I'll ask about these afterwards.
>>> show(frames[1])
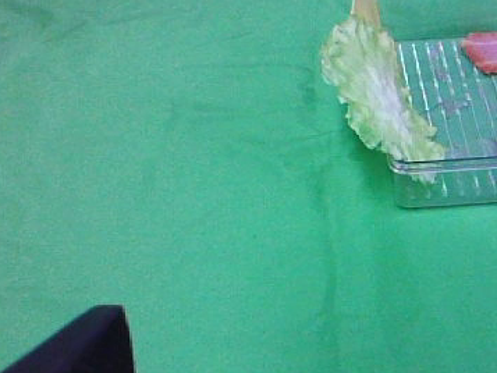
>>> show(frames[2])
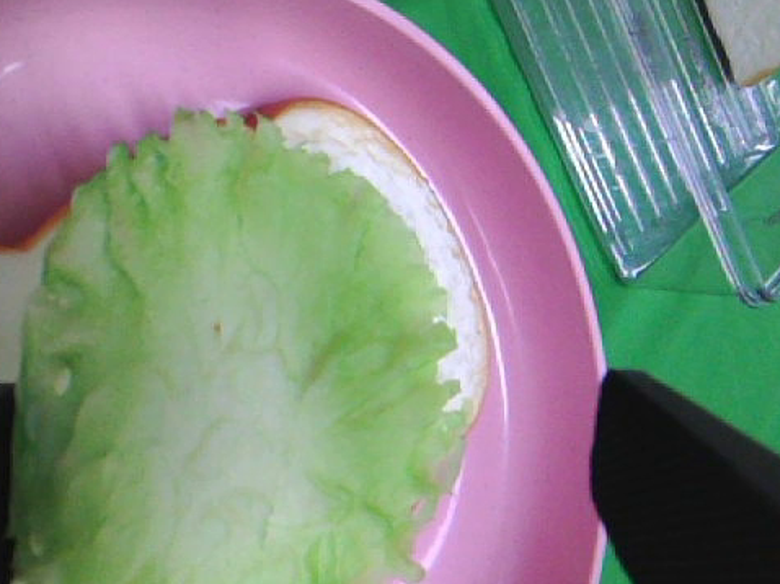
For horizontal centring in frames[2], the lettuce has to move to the right.
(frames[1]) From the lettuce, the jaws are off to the left as seen in the photo.
